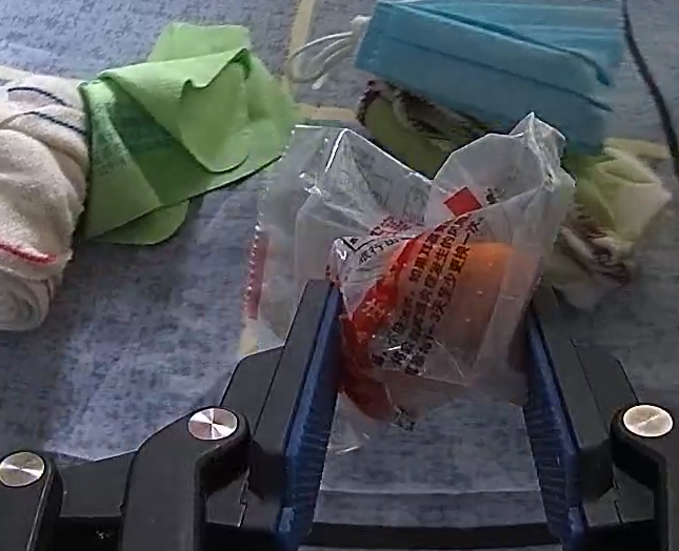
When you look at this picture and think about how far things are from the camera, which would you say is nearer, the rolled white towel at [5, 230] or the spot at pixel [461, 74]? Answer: The rolled white towel at [5, 230]
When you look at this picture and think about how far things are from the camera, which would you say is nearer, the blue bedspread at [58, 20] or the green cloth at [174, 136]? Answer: The green cloth
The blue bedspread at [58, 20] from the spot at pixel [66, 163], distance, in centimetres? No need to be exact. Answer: 12 cm
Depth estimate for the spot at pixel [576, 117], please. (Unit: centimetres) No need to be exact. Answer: 18 cm
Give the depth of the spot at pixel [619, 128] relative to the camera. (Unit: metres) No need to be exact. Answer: 0.26 m
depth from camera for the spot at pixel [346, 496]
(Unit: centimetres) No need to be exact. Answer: 17 cm
